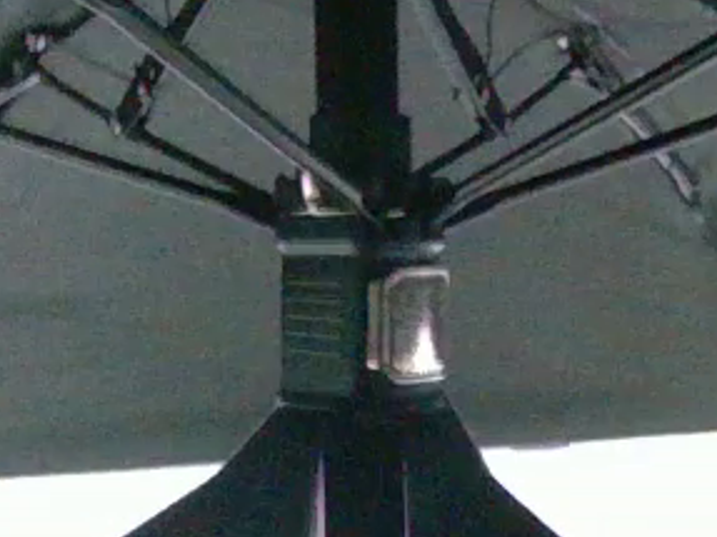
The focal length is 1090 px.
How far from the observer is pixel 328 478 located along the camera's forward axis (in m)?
0.129

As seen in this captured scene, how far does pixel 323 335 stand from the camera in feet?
0.431

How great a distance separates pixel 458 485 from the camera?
10.3 cm

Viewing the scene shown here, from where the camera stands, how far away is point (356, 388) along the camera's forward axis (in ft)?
0.428

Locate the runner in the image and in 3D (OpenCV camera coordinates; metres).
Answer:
(363, 315), at (0.001, 0.006, 0.131)

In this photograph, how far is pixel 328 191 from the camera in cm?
13.5

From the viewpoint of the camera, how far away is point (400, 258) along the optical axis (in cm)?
13.3
